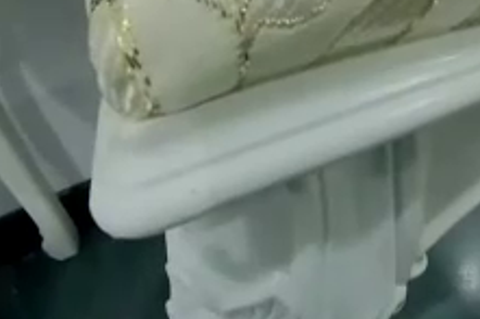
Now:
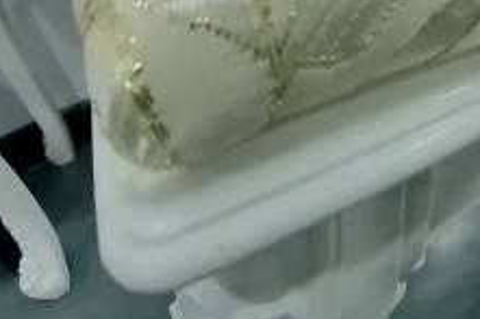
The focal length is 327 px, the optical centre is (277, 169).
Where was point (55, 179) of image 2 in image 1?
[56, 277]
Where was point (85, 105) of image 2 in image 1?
[90, 184]
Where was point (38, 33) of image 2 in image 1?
[28, 97]
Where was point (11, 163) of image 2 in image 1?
[2, 251]
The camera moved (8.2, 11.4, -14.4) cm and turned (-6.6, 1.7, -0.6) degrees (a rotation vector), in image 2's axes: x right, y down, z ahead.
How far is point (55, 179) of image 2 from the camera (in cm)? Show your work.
Same point in image 1: (56, 277)
Lens distortion: too large to triangulate
Depth by eye ≈ 66.3 cm
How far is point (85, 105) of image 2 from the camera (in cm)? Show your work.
Same point in image 1: (90, 184)
Lens distortion: too large to triangulate
Depth by eye ≈ 70.9 cm
